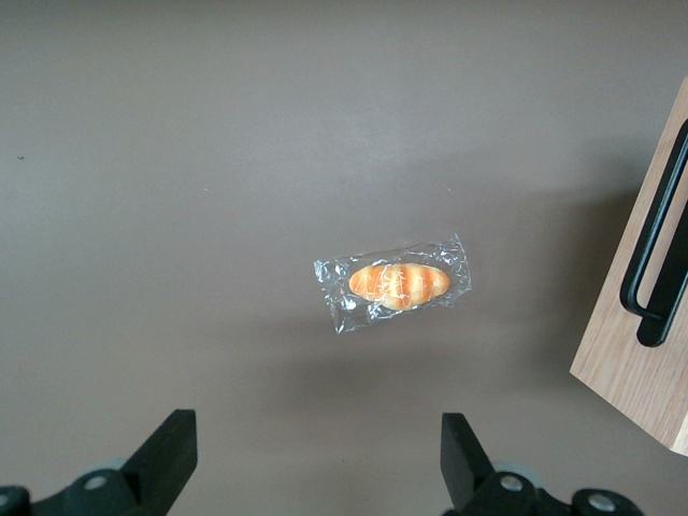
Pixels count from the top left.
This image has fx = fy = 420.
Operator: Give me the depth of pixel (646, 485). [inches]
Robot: Depth: 23.4 in.
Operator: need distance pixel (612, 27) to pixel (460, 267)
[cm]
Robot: About 35.6 cm, straight-line.
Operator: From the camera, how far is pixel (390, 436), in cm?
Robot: It's 59.3 cm away.
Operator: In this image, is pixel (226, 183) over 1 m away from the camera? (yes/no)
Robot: No.
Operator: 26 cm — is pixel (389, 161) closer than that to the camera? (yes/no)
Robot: No.
